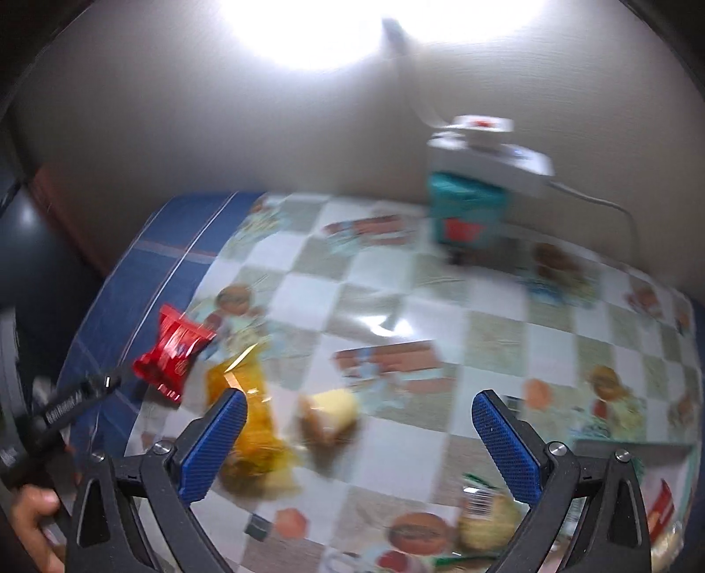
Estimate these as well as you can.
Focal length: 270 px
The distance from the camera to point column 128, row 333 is 28 centimeters.
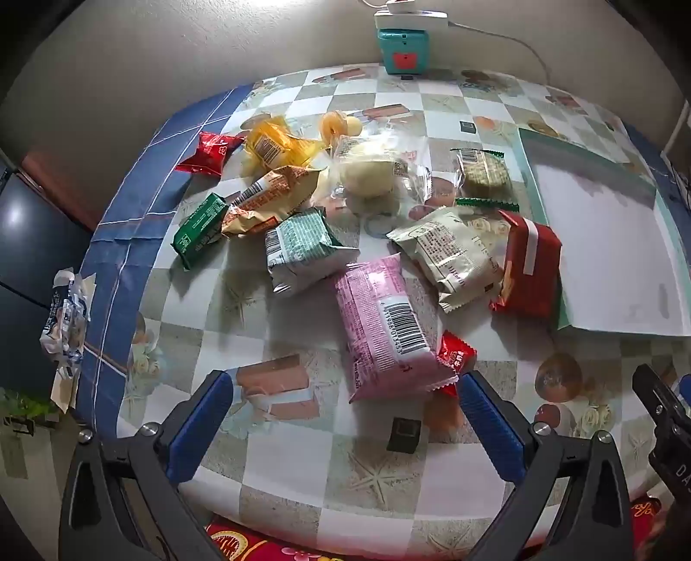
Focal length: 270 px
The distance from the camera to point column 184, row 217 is 28 centimeters.
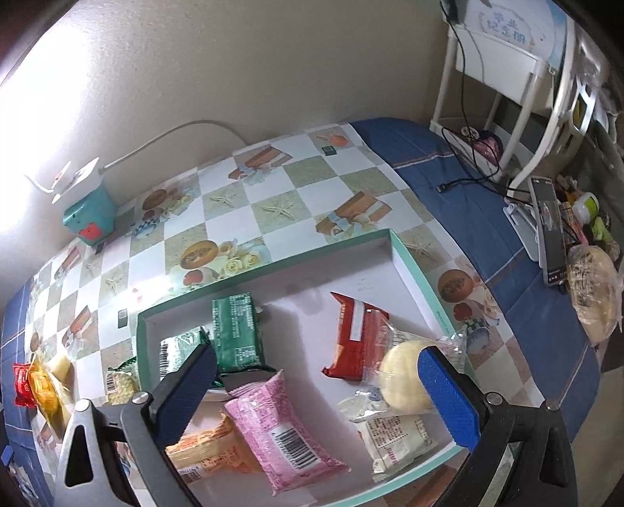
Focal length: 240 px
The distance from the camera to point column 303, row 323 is 22 centimeters.
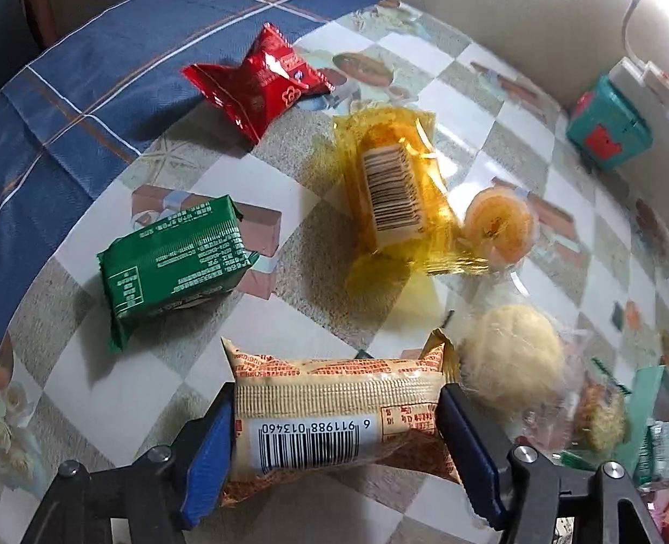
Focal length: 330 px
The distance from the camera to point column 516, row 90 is 29 centimeters.
